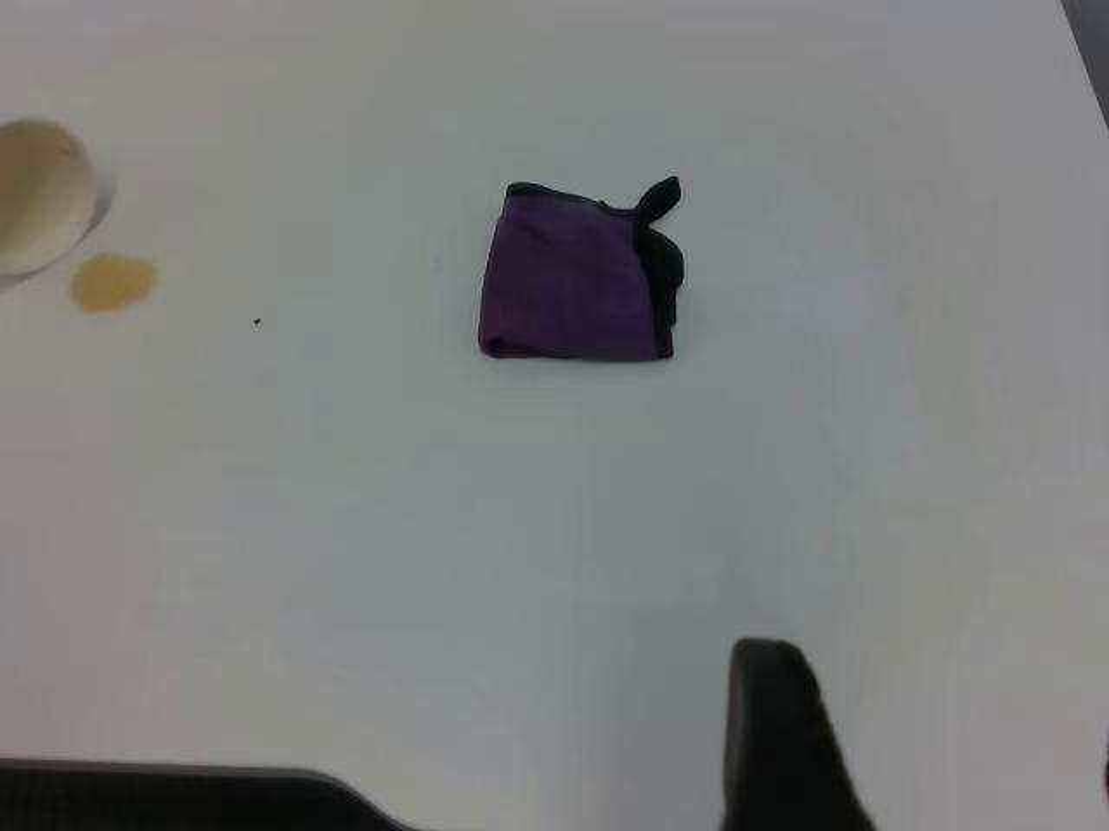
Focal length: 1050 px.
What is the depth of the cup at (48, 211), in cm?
62.9
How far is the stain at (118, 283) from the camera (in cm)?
60.0
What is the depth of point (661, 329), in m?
0.597
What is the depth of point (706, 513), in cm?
54.1
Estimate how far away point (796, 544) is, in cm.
53.2
